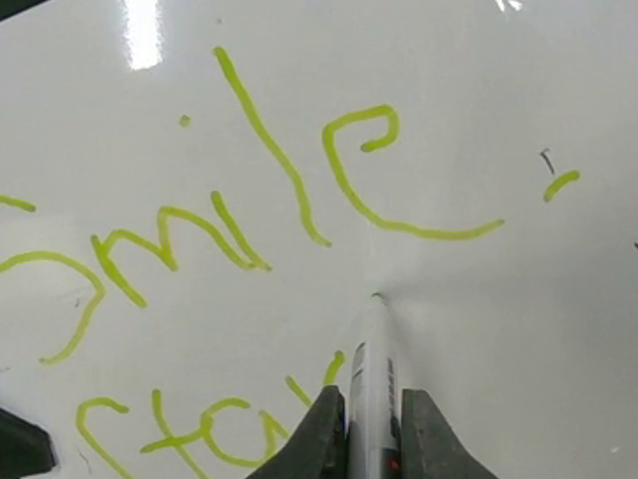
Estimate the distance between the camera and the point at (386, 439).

About 12.6 cm.

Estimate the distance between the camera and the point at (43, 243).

About 22.3 cm.

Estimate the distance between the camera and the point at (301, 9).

About 19.1 cm.

